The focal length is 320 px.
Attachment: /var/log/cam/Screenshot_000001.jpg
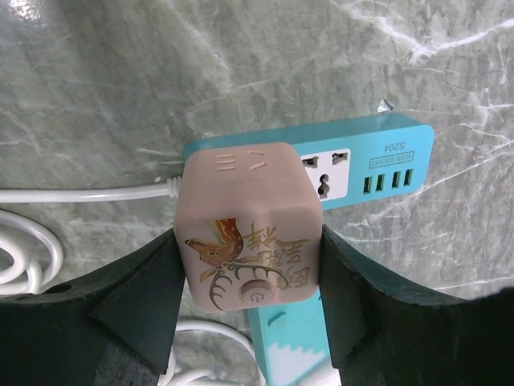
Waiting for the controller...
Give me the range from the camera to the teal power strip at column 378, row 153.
~19.7 centimeters
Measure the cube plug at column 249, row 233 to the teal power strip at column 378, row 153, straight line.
~11.8 centimeters
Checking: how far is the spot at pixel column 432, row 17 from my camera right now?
~19.8 centimeters
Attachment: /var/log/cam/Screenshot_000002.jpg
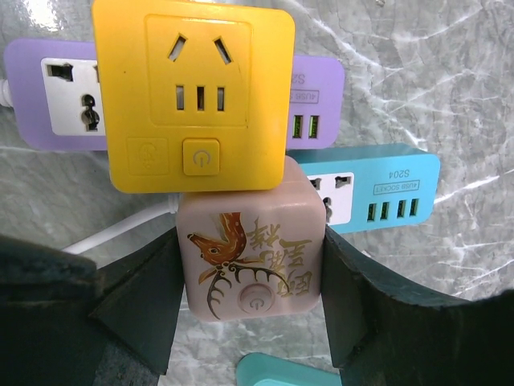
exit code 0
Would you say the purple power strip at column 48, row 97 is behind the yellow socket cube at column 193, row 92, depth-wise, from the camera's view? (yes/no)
yes
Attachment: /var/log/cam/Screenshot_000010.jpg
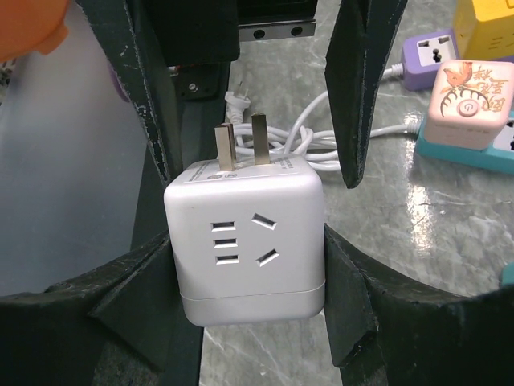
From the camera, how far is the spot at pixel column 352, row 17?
~12.2 centimeters
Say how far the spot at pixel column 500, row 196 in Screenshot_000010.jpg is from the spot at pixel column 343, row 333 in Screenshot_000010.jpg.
~29.0 centimeters
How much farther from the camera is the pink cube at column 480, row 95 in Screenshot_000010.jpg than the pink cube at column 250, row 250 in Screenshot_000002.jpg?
13.2 centimeters
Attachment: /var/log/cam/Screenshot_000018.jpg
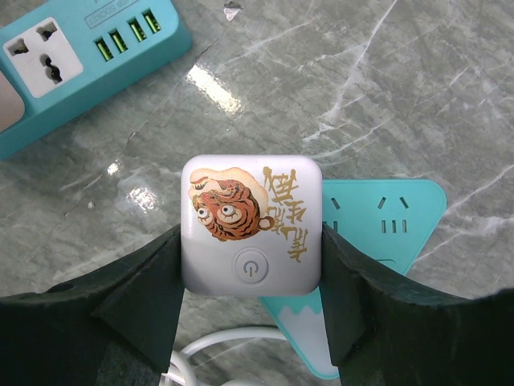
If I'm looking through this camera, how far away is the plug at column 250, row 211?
~12.2 centimeters
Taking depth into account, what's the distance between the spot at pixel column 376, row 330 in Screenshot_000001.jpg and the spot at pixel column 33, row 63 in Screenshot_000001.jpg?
~18.6 centimeters
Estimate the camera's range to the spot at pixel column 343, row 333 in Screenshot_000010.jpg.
~9.9 centimeters
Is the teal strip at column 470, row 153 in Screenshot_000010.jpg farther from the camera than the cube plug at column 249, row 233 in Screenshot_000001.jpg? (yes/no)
yes
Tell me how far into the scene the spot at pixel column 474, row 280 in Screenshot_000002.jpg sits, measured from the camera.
~27.6 centimeters
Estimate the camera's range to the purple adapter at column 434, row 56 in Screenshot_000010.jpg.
~33.4 centimeters
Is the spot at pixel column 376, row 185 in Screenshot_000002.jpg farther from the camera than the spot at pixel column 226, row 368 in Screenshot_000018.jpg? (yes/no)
no
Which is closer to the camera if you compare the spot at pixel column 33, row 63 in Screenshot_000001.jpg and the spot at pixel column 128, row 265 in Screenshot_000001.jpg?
the spot at pixel column 128, row 265 in Screenshot_000001.jpg
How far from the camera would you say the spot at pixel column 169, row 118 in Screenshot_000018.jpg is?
~21.1 centimeters
